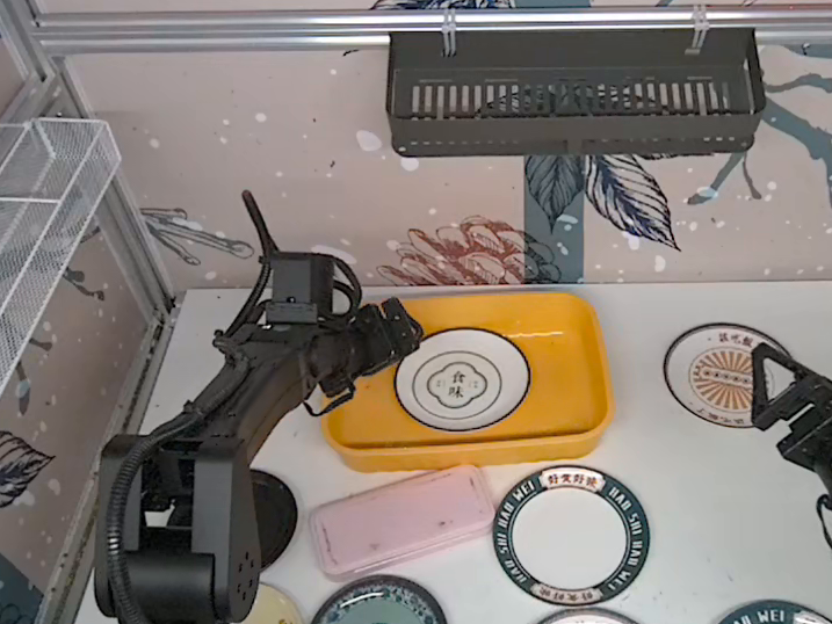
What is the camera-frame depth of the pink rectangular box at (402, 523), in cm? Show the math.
Real size ≈ 20.7 cm
Edge pixels: (314, 555), (489, 491)
Apparent size = √((489 − 314)² + (555 − 491)²) = 186 px
Focal length ≈ 840 px
Distance = focal length × real size / apparent size = 840 × 20.7 / 186 = 93.5 cm
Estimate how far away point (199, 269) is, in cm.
123.0
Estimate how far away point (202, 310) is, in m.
1.230
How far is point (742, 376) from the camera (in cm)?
112.5
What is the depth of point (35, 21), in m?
0.925
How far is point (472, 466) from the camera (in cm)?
101.3
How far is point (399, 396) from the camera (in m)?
1.088
